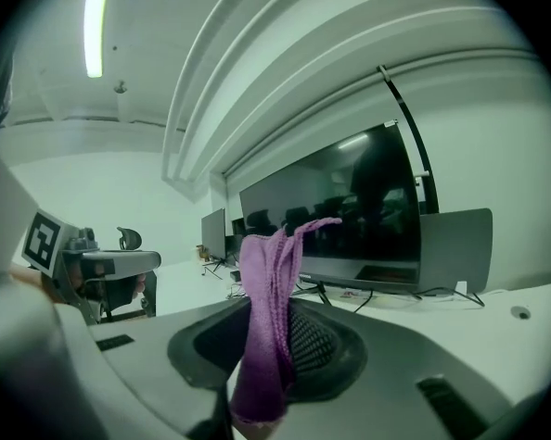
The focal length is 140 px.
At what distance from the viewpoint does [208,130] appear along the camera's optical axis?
1.218 metres

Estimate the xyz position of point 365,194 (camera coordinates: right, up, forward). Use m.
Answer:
(0.195, 0.058, 0.273)

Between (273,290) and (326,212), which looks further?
(326,212)

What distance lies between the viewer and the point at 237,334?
3.01 inches

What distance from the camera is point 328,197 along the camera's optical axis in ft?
1.104

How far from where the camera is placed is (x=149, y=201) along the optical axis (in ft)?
5.270

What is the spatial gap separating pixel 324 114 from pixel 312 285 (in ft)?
3.143

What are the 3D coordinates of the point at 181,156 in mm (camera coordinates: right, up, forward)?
(-1092, 763, 1381)

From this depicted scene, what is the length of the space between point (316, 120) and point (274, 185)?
2.149 feet

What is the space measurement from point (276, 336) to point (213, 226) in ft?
3.568

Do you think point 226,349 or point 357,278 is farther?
point 357,278

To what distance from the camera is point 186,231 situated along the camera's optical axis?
191.1 cm

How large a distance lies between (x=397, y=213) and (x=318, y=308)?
0.275 metres

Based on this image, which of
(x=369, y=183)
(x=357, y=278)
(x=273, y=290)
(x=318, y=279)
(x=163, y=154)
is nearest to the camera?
(x=273, y=290)

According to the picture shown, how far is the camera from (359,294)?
15.81 inches

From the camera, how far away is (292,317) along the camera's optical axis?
8.7cm

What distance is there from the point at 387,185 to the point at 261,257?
291mm

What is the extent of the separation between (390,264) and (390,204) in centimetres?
12.7

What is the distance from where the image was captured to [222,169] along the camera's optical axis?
150.9 cm

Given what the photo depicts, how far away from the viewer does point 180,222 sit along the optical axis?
1.867 meters

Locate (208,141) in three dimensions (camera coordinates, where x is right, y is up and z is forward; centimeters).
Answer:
(-67.9, 81.4, 125.1)

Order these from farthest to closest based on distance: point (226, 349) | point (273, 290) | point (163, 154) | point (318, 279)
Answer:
point (163, 154) → point (318, 279) → point (273, 290) → point (226, 349)

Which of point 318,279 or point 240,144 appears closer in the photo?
point 318,279
